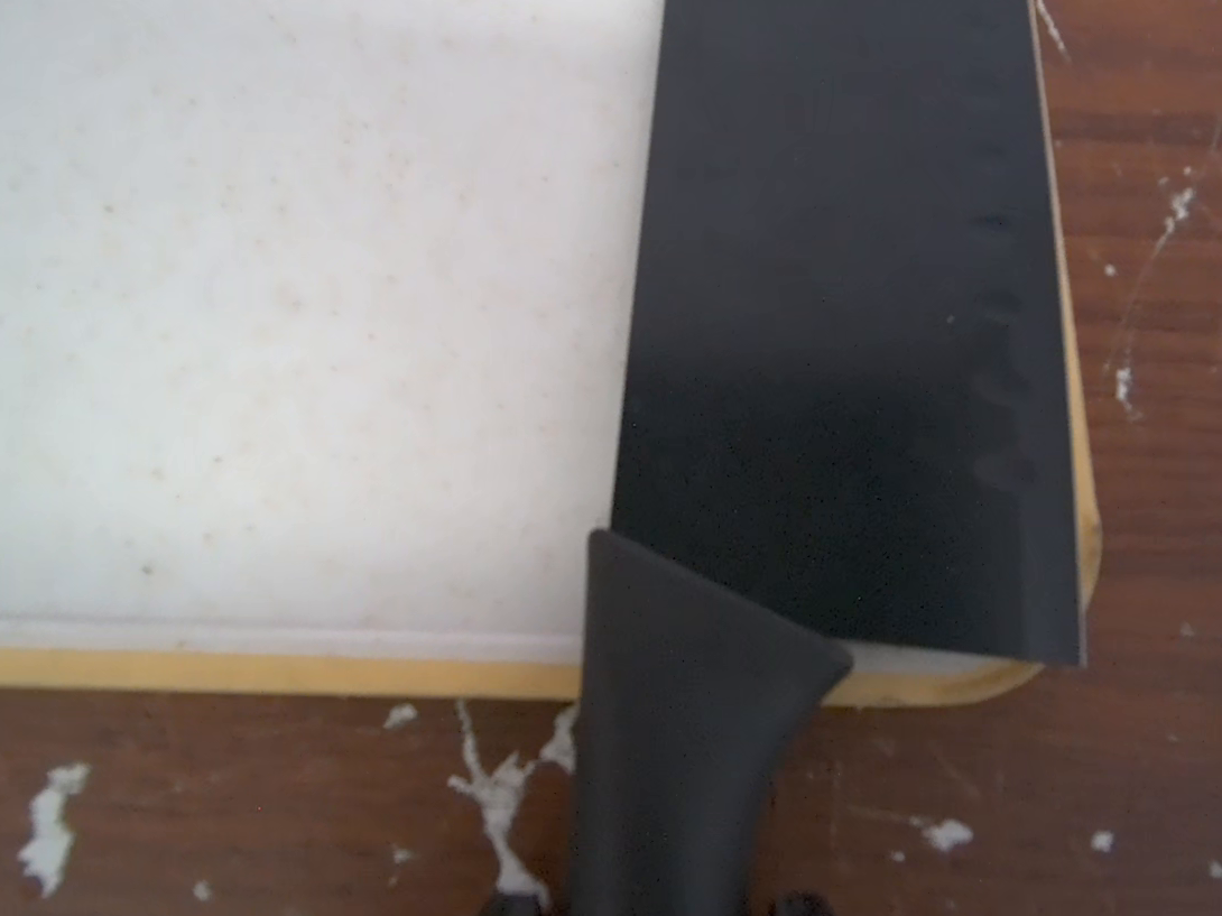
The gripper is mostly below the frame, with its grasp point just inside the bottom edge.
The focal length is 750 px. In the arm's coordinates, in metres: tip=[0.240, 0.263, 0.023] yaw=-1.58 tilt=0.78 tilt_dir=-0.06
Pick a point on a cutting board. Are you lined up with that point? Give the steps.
Cutting board: pixel (84, 162)
Spot straight below the gripper: (625, 912)
Offset right in the image ≈ -0.087 m
Offset up in the image ≈ 0.101 m
Image right, in the arm's axes = (cos(yaw), sin(yaw)) = (cos(-1.58), sin(-1.58)) = (-0.009, -1.000)
Image up, in the arm's axes = (-sin(yaw), cos(yaw)) = (1.000, -0.009)
Move = offset right × image right + offset up × image up = -0.087 × (-0.009, -1.000) + 0.101 × (1.000, -0.009) = (0.102, 0.086) m
Goal = tip + move = (0.240, 0.263) + (0.102, 0.086) = (0.342, 0.349) m
Length of the move = √(0.102² + 0.086²) = 0.133 m
Lined up (within 0.02 m)? 0.133 ≥ 0.02, so no
